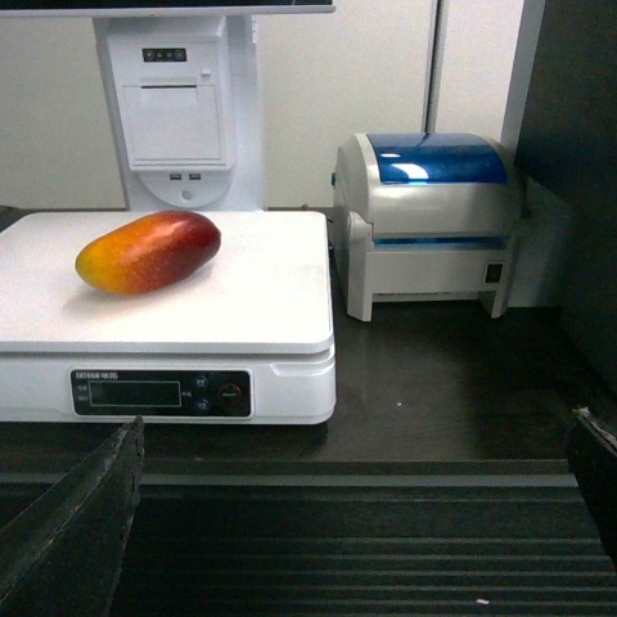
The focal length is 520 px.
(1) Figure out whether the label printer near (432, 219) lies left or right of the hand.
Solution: The label printer near (432, 219)? right.
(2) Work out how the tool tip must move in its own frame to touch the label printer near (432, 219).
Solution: You'd move 10.9 cm right, 9.8 cm down and 40.8 cm forward.
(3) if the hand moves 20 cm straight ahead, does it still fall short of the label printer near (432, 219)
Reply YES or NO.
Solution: YES
